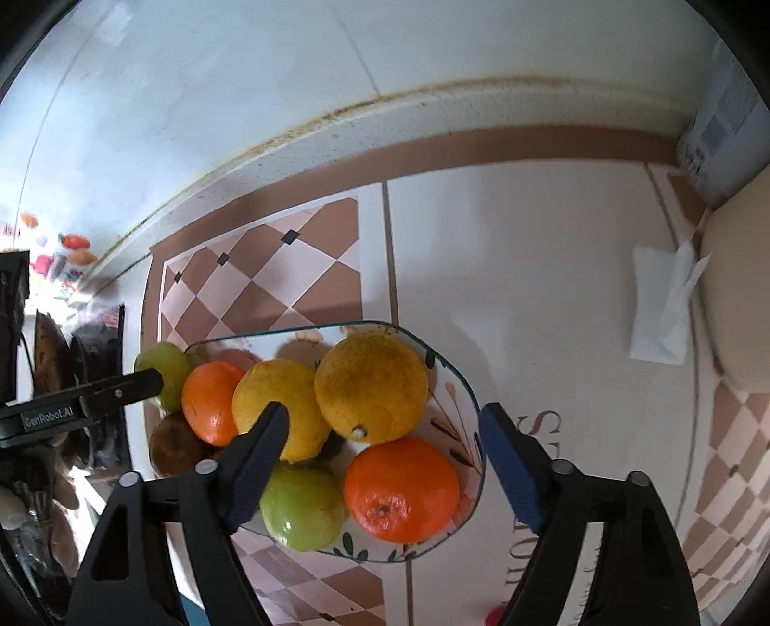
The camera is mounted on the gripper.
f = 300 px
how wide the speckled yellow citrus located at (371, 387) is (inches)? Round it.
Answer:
Something like 2in.
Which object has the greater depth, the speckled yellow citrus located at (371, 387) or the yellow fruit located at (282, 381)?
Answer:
The yellow fruit lies farther out.
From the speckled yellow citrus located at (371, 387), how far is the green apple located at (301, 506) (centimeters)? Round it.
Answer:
Looks like 9cm.
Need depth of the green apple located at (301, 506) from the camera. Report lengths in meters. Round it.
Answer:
About 0.14m.
